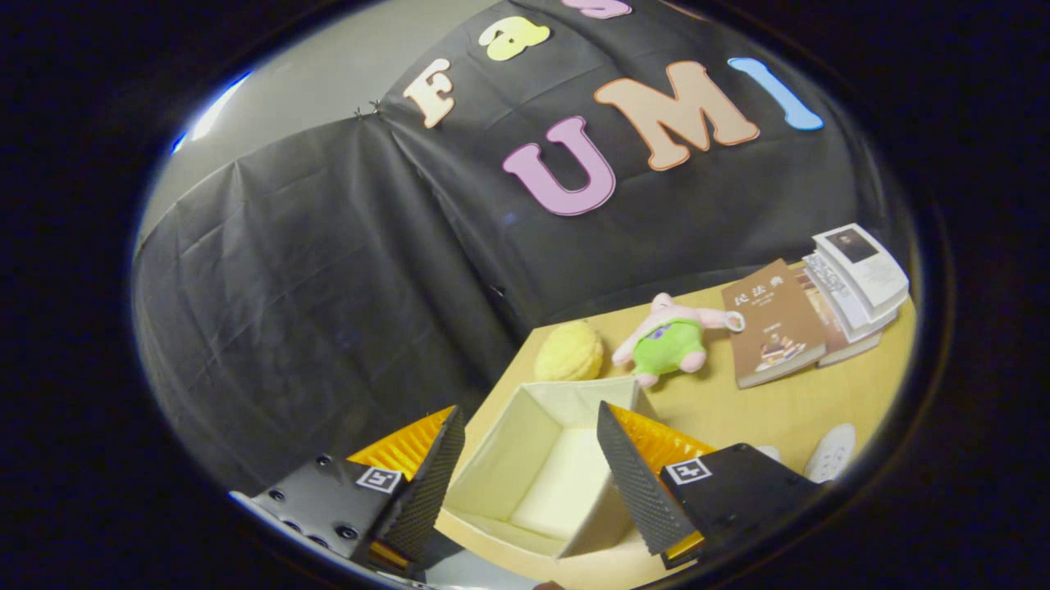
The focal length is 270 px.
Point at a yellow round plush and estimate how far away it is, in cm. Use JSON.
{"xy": [570, 351], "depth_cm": 53.5}
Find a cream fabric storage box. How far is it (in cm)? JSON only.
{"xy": [501, 459], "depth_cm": 33.0}
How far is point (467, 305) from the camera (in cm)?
97.2
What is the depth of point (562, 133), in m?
0.619
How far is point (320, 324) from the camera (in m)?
0.630
